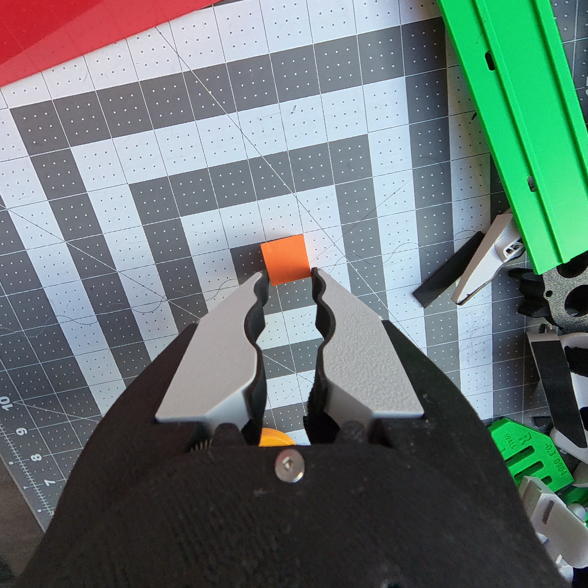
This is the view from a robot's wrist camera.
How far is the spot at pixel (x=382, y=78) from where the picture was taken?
~14.7 cm

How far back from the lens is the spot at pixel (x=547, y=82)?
~13.5 cm

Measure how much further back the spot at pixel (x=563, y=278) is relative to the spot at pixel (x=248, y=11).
~2.6 cm

